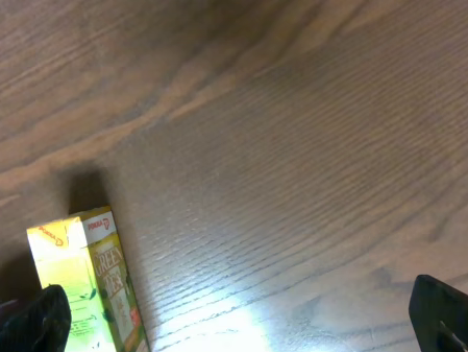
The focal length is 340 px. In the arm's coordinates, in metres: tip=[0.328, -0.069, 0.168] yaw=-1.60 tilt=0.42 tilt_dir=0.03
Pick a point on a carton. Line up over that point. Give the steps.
Carton: at (76, 249)
Going straight down, the gripper lands at: (238, 228)
Offset right in the picture ≈ -0.106 m
Offset up in the picture ≈ -0.008 m
Picture right, in the arm's axes = (cos(yaw), sin(yaw)) = (cos(-1.60), sin(-1.60)) = (-0.029, -1.000)
Picture up, in the arm's axes = (-sin(yaw), cos(yaw)) = (1.000, -0.029)
Move = offset right × picture right + offset up × picture up = -0.106 × (-0.029, -1.000) + (-0.008) × (1.000, -0.029) = (-0.005, 0.106) m
Goal = tip + move = (0.328, -0.069) + (-0.005, 0.106) = (0.323, 0.037) m
Distance to move = √((-0.005)² + 0.106²) = 0.106 m
Already lined up (within 0.02 m)? 0.106 ≥ 0.02, so no
